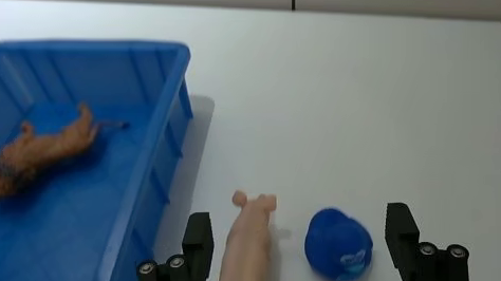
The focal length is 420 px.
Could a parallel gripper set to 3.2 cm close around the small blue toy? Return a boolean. false
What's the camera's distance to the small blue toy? approx. 27 cm
